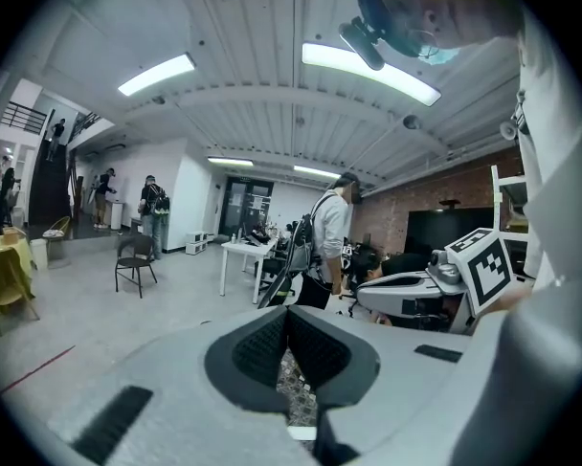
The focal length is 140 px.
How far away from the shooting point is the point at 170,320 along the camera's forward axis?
108.1 cm

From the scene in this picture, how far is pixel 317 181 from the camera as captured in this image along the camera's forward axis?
4.648 meters

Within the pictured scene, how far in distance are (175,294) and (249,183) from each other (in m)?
4.082

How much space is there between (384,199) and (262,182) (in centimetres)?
372.3

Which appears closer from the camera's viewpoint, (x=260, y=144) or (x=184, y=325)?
(x=184, y=325)

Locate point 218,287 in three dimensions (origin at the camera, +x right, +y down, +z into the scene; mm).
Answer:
(-1144, 869, 2055)

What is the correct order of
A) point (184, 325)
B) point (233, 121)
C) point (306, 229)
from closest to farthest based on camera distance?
1. point (306, 229)
2. point (184, 325)
3. point (233, 121)

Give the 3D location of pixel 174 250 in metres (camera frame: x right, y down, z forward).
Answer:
(-2.943, 0.432, 3.032)

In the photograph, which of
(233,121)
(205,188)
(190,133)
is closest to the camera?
(233,121)

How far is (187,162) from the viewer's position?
292.4 cm

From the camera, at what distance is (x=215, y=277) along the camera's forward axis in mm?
2401

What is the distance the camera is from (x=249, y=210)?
15.625 ft

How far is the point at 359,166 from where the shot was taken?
3.337 meters

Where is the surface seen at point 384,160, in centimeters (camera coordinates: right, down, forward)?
(203.7, -158.5, 266.6)

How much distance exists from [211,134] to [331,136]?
267.6 centimetres

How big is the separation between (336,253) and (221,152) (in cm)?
414.5

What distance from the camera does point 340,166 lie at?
11.711 feet

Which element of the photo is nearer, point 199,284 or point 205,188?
point 199,284

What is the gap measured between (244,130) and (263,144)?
65.2 cm

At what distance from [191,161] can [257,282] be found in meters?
3.571

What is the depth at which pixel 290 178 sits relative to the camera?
15.270 feet

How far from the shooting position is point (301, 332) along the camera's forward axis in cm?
8.7

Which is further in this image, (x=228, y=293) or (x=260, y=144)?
(x=260, y=144)
